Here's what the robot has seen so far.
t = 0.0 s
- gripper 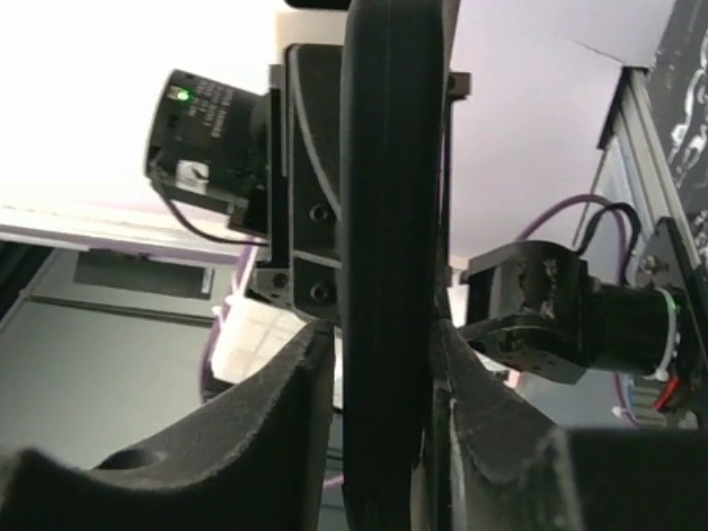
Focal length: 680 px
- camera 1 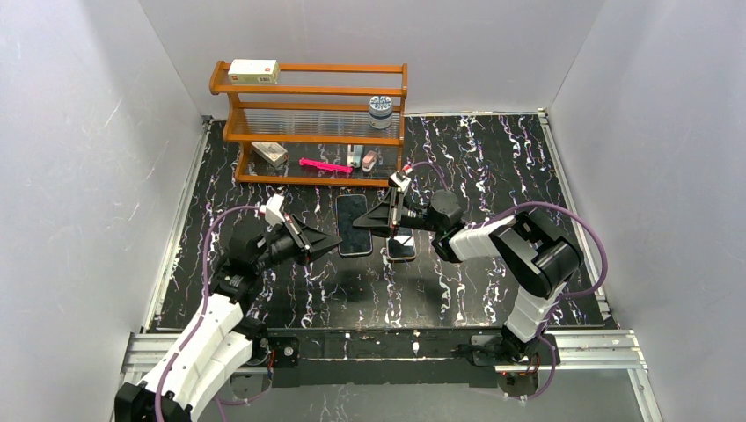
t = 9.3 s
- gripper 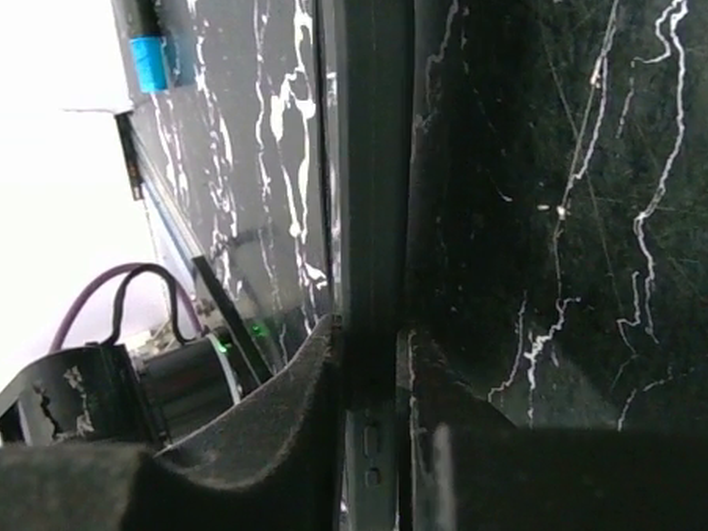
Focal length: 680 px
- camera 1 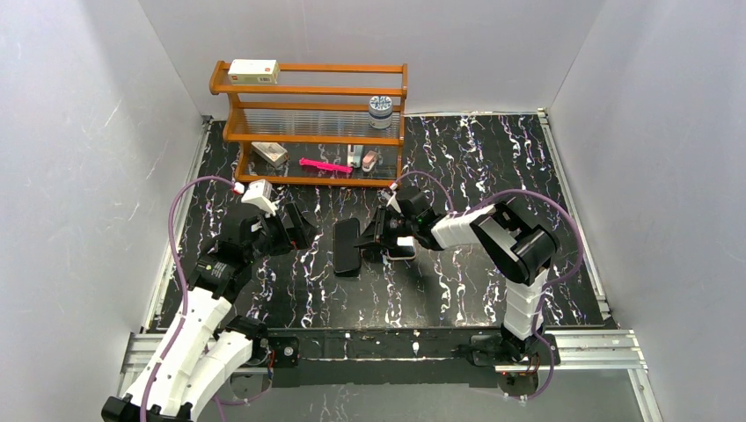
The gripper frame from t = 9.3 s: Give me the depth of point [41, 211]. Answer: It's about 27.0 in away.
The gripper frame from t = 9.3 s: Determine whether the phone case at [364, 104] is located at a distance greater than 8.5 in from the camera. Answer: No
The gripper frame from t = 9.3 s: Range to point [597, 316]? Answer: About 5.2 in from the camera.
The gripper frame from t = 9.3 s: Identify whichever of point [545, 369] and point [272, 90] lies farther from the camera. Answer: My answer is point [272, 90].
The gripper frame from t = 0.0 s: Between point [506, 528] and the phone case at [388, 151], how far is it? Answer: Estimated: 2.7 in.
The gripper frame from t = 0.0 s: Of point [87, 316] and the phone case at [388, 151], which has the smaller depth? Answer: That's the phone case at [388, 151].
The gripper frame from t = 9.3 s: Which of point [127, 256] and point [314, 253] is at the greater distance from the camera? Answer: Point [127, 256] is farther.
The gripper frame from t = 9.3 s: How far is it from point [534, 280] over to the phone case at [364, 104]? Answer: Around 2.5 in, point to point.
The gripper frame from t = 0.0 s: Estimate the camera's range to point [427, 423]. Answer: 4.7 in or so.
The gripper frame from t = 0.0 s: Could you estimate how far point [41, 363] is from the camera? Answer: 128.0 in.
